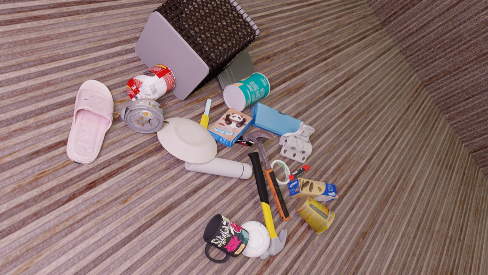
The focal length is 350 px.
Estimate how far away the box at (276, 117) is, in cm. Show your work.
Edge pixels: (251, 109), (298, 129)
Actual span parallel to the image plane: about 19.7 cm
Span in pixels = sqrt((298 - 251)^2 + (129 - 109)^2) = 51 px
Distance from the camera = focal length * actual span / span in pixels = 350 * 19.7 / 51 = 135.2 cm
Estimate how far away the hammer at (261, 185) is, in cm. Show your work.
Edge pixels: (254, 152), (266, 258)
Actual span parallel to the image plane: about 33.8 cm
Span in pixels = sqrt((266 - 254)^2 + (258 - 152)^2) = 107 px
Distance from the camera = focal length * actual span / span in pixels = 350 * 33.8 / 107 = 110.6 cm
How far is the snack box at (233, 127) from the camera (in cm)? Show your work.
Edge pixels: (243, 113), (217, 141)
Actual span parallel to the image plane: about 12.8 cm
Span in pixels = sqrt((243 - 217)^2 + (141 - 113)^2) = 38 px
Distance from the camera = focal length * actual span / span in pixels = 350 * 12.8 / 38 = 117.9 cm
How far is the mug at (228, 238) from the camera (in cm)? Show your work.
Edge pixels: (234, 222), (211, 260)
Actual span parallel to the image plane: about 12.3 cm
Span in pixels = sqrt((234 - 211)^2 + (260 - 222)^2) = 44 px
Distance from the camera = focal length * actual span / span in pixels = 350 * 12.3 / 44 = 97.8 cm
